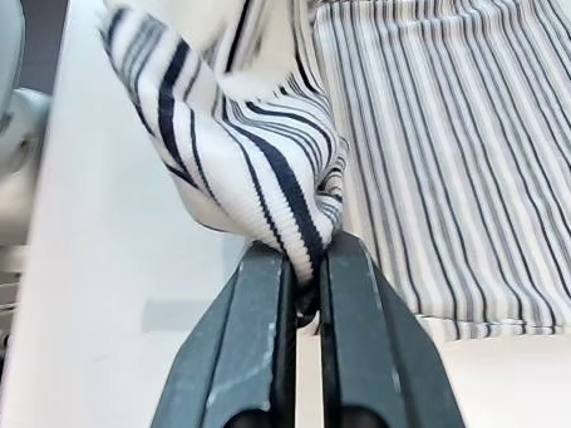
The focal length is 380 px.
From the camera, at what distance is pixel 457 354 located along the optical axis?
20.0 centimetres

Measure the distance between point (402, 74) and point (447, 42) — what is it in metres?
0.057

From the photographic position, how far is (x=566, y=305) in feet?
0.687

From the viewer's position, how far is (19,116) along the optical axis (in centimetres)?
25.9

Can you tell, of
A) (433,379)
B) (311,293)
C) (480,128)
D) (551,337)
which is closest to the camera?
(433,379)

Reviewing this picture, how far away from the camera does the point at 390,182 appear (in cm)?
24.6

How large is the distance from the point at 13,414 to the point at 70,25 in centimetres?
28.6

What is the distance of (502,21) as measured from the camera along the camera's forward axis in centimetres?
31.9

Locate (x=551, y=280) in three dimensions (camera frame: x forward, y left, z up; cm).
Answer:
(21.5, -15.7, -3.9)

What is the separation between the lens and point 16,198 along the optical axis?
0.840 feet

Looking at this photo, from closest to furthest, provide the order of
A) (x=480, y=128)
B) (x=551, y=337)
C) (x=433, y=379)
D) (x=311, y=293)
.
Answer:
(x=433, y=379) < (x=311, y=293) < (x=551, y=337) < (x=480, y=128)

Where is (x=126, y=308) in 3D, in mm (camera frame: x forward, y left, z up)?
(219, 88, -52)

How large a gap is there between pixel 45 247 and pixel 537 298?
0.959 feet

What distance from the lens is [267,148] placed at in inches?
3.37

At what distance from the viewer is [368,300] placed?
0.219 ft

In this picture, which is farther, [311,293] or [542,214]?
[542,214]

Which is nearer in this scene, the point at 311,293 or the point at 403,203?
the point at 311,293

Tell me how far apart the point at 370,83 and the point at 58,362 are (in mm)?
267

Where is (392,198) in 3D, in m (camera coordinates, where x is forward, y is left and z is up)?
(0.241, -0.069, 0.010)

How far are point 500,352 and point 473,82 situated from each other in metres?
0.201

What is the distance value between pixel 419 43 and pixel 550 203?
16.3 cm

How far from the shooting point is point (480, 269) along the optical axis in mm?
218

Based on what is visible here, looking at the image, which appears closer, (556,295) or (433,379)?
(433,379)
